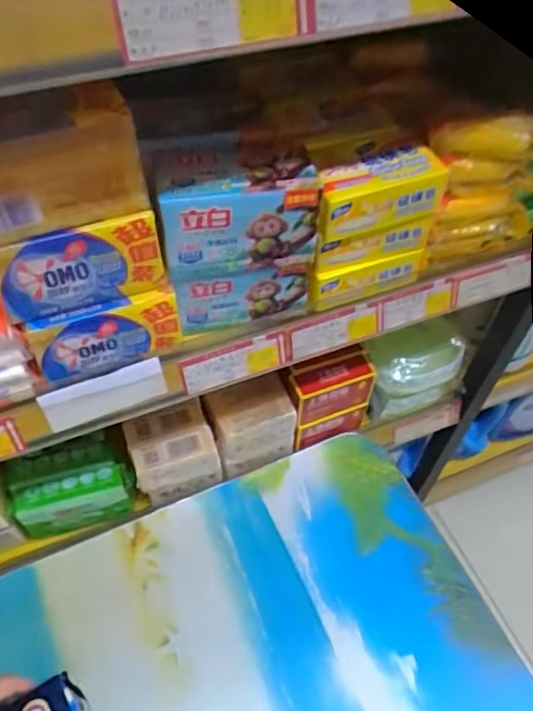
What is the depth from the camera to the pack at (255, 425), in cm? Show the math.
Edge pixels: (214, 437), (295, 410)
Actual span across the line of sight: about 9.9 cm
Apparent span = sqrt((295 - 214)^2 + (437 - 410)^2) = 85 px
Focal length: about 570 px
Distance = focal length * actual span / apparent span = 570 * 9.9 / 85 = 66.4 cm
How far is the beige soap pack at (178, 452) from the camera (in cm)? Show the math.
Edge pixels: (154, 411), (183, 496)
Actual span across the line of sight: about 10.1 cm
Apparent span = sqrt((183 - 154)^2 + (496 - 411)^2) = 90 px
Distance = focal length * actual span / apparent span = 570 * 10.1 / 90 = 64.0 cm
